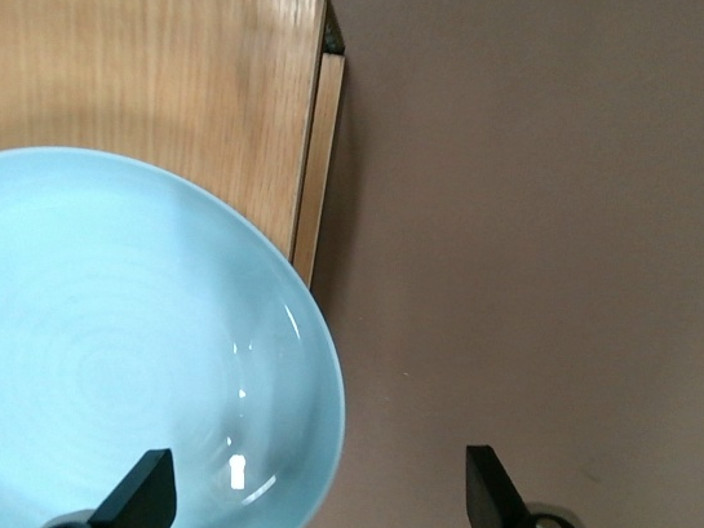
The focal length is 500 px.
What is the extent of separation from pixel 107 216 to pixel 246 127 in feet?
0.196

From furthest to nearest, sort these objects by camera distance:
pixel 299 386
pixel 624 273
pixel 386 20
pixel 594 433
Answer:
pixel 594 433 → pixel 624 273 → pixel 386 20 → pixel 299 386

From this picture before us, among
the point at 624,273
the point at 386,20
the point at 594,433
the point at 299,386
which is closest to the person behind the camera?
the point at 299,386

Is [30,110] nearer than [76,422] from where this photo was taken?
Yes

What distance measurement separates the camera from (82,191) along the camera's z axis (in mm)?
175

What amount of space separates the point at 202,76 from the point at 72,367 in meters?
0.124

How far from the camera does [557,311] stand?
36.2cm

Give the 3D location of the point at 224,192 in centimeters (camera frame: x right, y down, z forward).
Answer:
(-4.6, -2.5, 17.9)

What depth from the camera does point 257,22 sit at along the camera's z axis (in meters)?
0.163

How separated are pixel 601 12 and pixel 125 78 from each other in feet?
0.924

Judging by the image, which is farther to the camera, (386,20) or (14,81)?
(386,20)

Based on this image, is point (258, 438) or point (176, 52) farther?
point (258, 438)

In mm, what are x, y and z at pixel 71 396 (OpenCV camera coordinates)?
(-114, 54, 200)

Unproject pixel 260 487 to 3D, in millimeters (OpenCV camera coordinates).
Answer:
(-37, 91, 201)

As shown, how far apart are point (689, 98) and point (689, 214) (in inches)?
3.01

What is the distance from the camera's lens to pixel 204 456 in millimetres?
203

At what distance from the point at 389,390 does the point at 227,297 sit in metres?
0.230

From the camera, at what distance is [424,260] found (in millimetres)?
355

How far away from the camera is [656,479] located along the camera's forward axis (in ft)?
1.309

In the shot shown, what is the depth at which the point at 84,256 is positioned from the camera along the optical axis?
0.184 metres

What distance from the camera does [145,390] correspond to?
0.198 metres

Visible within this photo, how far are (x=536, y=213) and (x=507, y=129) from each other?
0.061 metres

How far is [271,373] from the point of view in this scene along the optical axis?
192mm
